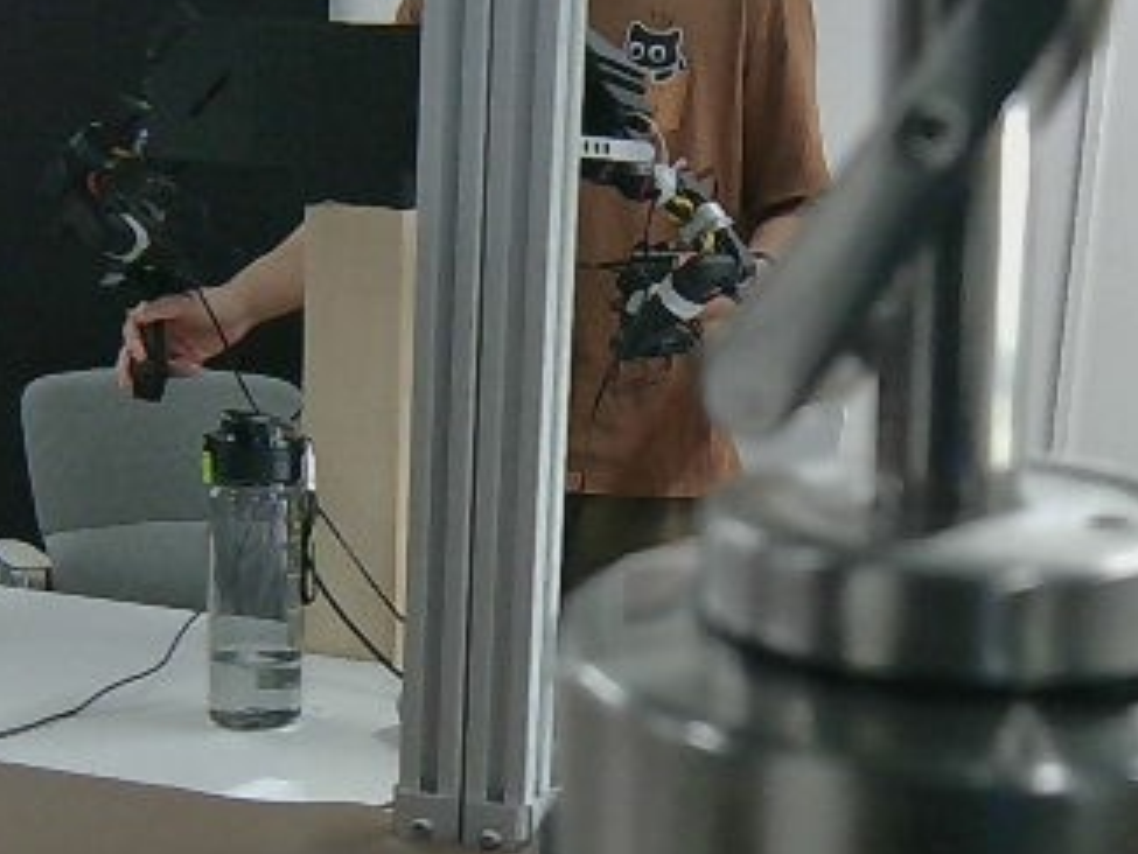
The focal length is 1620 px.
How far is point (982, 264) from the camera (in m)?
0.237
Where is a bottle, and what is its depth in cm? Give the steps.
Location: (253, 456)
Edge pixels: (257, 414), (257, 726)
Apparent span = 726 - 414 = 312 px
Actual span ≈ 23.6 cm
Distance from the camera = focal length · actual span / apparent span = 1620 · 23.6 / 312 = 122.5 cm
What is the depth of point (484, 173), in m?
0.665
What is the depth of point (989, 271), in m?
0.237
